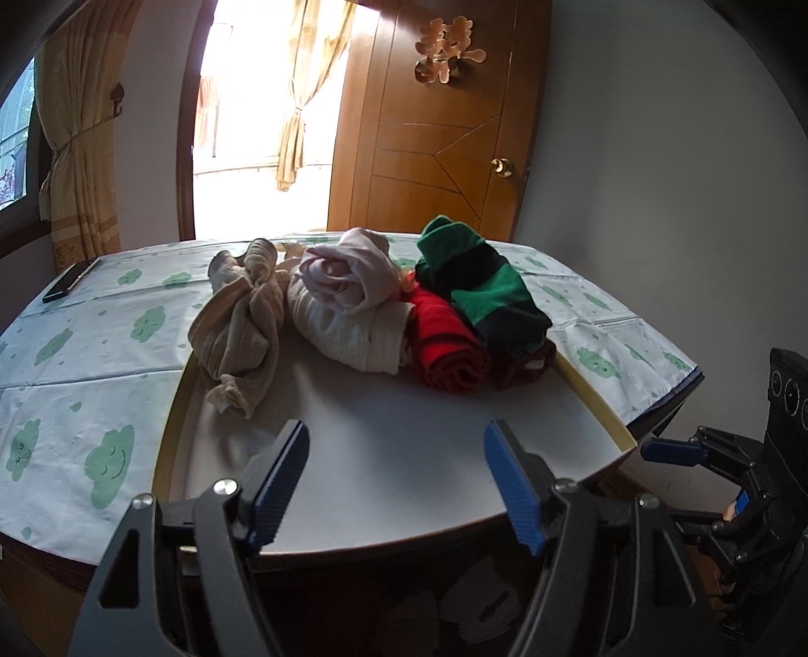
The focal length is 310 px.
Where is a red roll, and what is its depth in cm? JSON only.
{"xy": [444, 343], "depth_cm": 21.9}
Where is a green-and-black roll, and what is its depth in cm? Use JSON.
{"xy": [485, 293], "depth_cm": 23.3}
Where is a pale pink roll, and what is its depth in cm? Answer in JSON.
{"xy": [348, 278], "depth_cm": 21.0}
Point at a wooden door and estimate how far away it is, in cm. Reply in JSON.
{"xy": [444, 136], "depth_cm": 94.4}
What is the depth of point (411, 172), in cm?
110.6
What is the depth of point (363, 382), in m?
0.250
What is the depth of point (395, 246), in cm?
56.5
